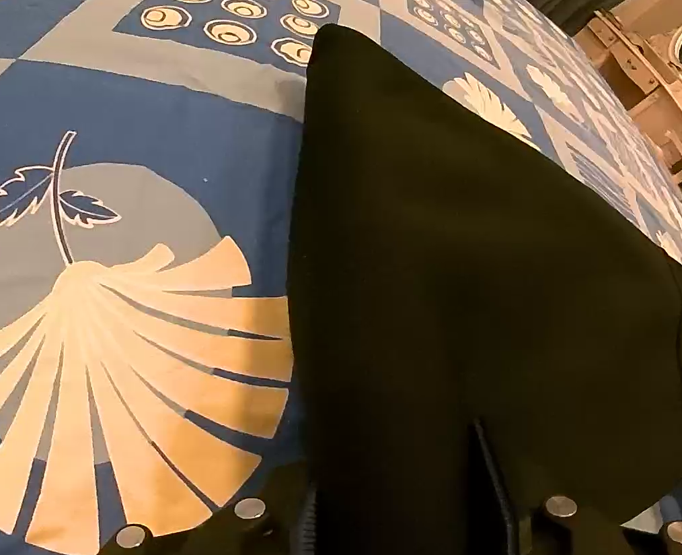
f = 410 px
**Point <369, 57> and point <183, 549>: which of them is farther from the lens?**
point <369, 57>

**Find a blue patterned bedspread. Give the pixel, then the depth in millimetres.**
<87, 98>, 153mm

**Point <668, 74> — depth, in millimetres?**
around 1788mm

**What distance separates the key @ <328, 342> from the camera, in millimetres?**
can't see any key

